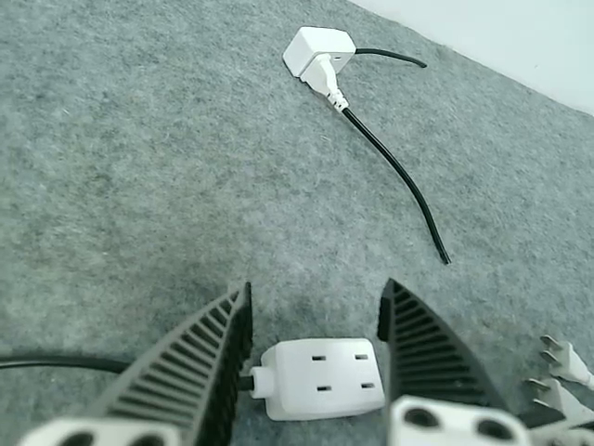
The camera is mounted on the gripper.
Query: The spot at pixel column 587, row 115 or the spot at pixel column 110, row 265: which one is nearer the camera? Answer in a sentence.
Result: The spot at pixel column 110, row 265 is nearer the lens.
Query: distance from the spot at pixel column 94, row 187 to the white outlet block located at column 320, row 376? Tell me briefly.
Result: approx 5.0 inches
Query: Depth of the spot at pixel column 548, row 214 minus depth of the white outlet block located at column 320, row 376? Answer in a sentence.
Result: The spot at pixel column 548, row 214 is 9.3 inches farther back.
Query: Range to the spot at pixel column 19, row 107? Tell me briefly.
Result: Somewhere near 7.3 inches.
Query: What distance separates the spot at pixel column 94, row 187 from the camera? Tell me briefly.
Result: Maybe 7.2 inches.
